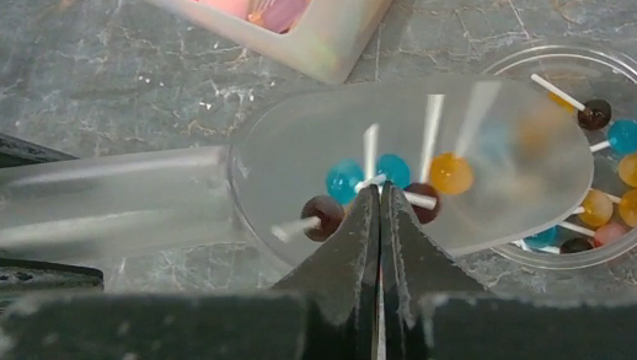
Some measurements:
Which one's further back, the spot at (351,114) or the spot at (624,166)? Use a full sentence.
Answer: In terms of distance to the camera, between the spot at (351,114) and the spot at (624,166) the larger belongs to the spot at (624,166).
I'd like the distance from the camera to the spot at (348,38). No need to be exact. Use a full sentence.
Answer: The spot at (348,38) lies at roughly 278 millimeters from the camera.
The spot at (386,280): less than 180 millimeters from camera? Write 1 for yes and 0 for no.
Answer: 1
Tell me whether the spot at (353,22) is closer to the camera than the spot at (145,49). Write 1 for yes and 0 for no.
Answer: 1
I want to know how far the spot at (416,17) is from the camera. No need to be exact. Tell me briefly.
Answer: The camera depth at the spot at (416,17) is 285 millimeters.
Please compute the straight-line distance between the spot at (348,38) and the spot at (145,49). No need to be exact. Use a full sentence.
Answer: The estimated distance from the spot at (145,49) to the spot at (348,38) is 169 millimeters.
